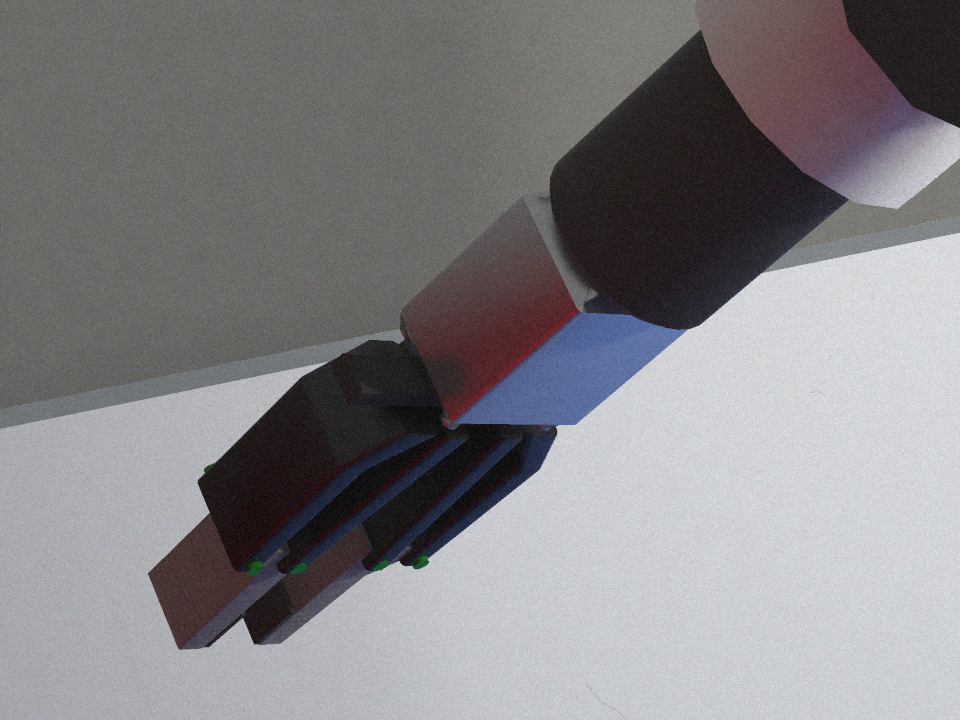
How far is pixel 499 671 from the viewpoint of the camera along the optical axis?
1217mm

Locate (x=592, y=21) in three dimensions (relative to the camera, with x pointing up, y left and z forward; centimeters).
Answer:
(33.2, -11.0, 302.0)

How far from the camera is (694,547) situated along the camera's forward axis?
124.6 cm

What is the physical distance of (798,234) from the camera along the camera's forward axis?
0.698 m

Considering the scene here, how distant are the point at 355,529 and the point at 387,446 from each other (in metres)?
0.067

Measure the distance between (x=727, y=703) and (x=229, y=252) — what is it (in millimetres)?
1743

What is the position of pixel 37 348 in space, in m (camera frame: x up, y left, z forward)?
(0.011, 0.421, 2.931)

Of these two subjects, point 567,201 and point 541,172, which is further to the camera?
point 541,172

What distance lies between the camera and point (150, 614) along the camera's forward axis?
1.137m

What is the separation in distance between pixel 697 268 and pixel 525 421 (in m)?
0.075

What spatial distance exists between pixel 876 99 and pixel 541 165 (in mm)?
2400

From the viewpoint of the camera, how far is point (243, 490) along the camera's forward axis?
76.6 centimetres

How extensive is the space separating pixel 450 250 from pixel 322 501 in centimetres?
229.5

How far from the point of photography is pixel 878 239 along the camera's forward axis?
1.262m

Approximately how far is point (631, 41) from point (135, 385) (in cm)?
196.0

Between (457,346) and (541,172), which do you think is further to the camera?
(541,172)

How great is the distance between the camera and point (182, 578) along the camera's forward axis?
0.804 metres

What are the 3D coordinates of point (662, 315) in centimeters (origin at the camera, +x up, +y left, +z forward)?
(1.0, -4.2, 71.0)

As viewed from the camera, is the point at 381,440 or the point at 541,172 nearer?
the point at 381,440

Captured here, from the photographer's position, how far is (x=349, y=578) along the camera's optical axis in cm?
81.0

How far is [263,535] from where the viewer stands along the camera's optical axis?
761 millimetres
